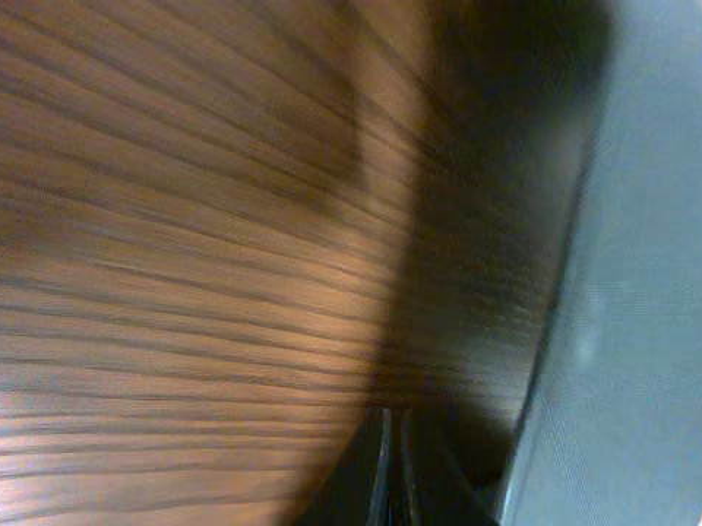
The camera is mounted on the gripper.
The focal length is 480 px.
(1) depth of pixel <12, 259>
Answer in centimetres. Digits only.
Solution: 8.9
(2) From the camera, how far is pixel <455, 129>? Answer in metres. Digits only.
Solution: 0.142
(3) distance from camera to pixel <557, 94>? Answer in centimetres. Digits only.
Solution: 16.7
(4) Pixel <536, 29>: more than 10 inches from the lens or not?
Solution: No.
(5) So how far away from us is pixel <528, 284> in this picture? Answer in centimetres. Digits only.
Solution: 20.3
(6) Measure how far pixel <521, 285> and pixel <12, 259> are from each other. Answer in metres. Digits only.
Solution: 0.173
